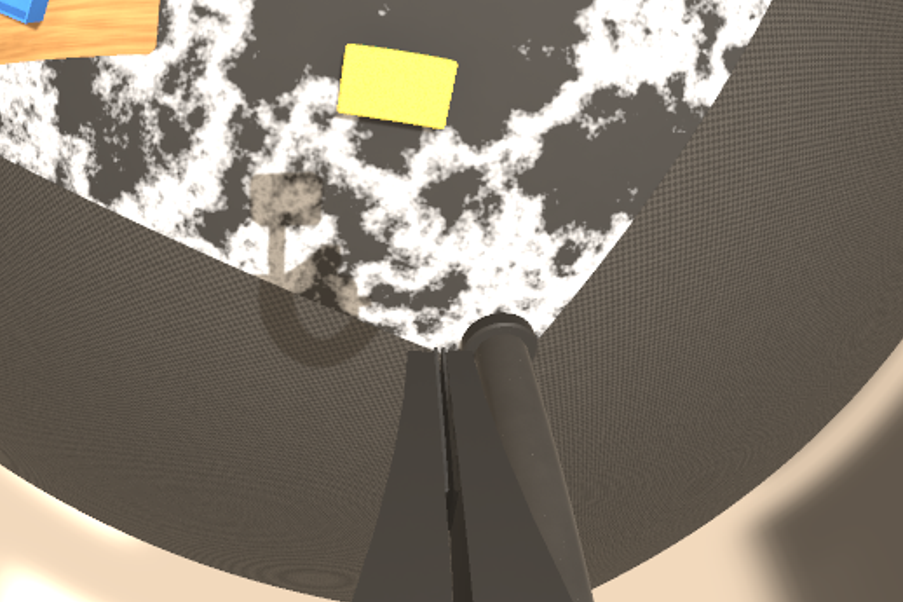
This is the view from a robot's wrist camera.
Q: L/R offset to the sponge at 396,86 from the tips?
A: Should be 1.6 cm left.
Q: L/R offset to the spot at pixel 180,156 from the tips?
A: Should be 23.4 cm left.
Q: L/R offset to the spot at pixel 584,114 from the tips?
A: Should be 15.8 cm right.
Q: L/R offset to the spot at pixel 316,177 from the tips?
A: Should be 9.3 cm left.
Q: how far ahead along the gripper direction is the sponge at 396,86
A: About 27.8 cm.
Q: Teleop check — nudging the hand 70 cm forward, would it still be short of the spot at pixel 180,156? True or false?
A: false
